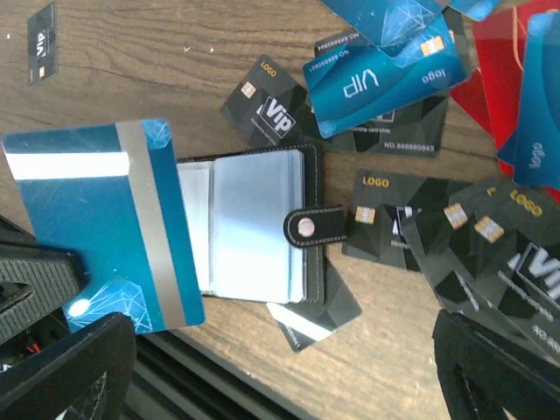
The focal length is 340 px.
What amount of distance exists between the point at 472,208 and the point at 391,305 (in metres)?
0.069

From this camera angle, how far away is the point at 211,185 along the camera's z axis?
9.74 inches

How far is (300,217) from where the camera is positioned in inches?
7.18

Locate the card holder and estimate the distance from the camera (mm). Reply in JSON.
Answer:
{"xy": [255, 220], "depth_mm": 223}

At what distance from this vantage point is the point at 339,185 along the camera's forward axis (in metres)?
0.213

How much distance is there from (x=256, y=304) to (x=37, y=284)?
0.141 metres

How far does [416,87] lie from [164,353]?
0.866 ft

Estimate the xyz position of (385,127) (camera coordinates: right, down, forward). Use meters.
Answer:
(0.063, -0.049, 0.201)

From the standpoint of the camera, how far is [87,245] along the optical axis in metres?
0.124

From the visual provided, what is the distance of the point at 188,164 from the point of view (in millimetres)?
257

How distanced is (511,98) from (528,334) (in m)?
0.118

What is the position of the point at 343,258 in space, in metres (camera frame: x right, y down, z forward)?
(0.040, 0.030, 0.209)

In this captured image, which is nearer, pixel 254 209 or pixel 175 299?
pixel 175 299

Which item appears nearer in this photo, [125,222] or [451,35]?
[125,222]

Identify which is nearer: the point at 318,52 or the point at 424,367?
the point at 424,367

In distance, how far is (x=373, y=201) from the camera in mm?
202

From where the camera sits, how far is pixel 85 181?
117mm

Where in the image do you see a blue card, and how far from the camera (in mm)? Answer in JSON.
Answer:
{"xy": [97, 227], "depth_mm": 122}

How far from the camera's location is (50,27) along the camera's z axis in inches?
14.70
